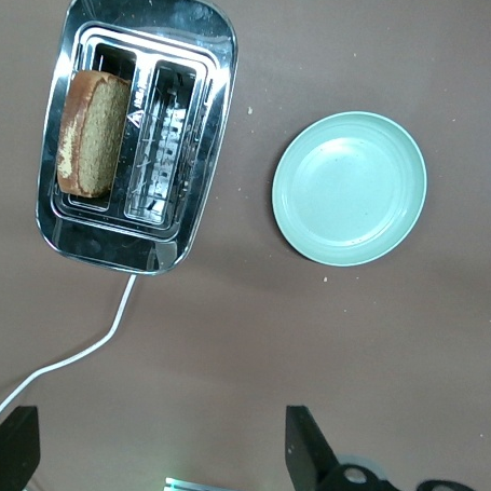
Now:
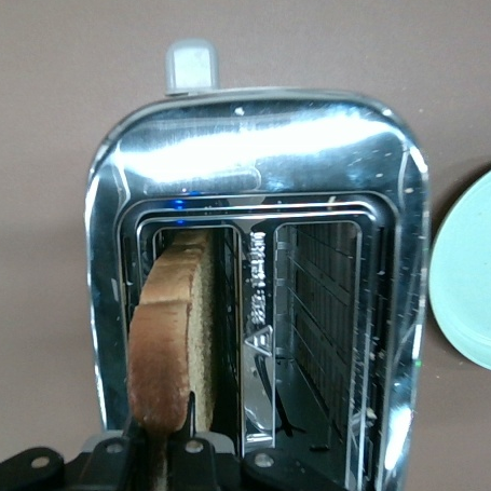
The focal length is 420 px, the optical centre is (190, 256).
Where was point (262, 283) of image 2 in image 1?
[144, 86]
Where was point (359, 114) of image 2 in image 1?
[208, 12]
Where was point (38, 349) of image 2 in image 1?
[9, 156]
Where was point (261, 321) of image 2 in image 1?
[138, 106]
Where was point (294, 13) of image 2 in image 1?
out of view
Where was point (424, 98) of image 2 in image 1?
[304, 60]
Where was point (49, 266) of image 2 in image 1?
[33, 98]
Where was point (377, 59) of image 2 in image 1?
[281, 25]
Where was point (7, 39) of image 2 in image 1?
out of view
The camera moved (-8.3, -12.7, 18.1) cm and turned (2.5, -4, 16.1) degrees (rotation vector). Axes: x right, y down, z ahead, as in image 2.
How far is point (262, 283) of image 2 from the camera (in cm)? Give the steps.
Same point in image 1: (144, 86)
Lens distortion: small
With the camera's turn undone = (144, 86) rotated by (-2.5, 4, -16.1) degrees = (132, 123)
Shift in y = 123 − 283 = -160 px
Pixels from centre = 123 − 256 = -133 px
Depth = (focal length × move down − pixels from centre × move ahead) ÷ shift = (420 × (-12.7) − (-133) × 18.1) ÷ (-160) = (-5334 − (-2407.3)) ÷ (-160) = -2926.7 ÷ (-160) = 18.3 cm
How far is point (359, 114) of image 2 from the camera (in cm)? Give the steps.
Same point in image 1: (208, 12)
Lens distortion: small
With the camera's turn undone = (208, 12) rotated by (-2.5, 4, -16.1) degrees = (172, 36)
Shift in x = 172 − 359 = -187 px
Pixels from centre = 172 − 190 = -18 px
Depth = (focal length × move right − pixels from centre × move ahead) ÷ shift = (420 × (-8.3) − (-18) × 18.1) ÷ (-187) = (-3486 − (-325.8)) ÷ (-187) = -3160.2 ÷ (-187) = 16.9 cm
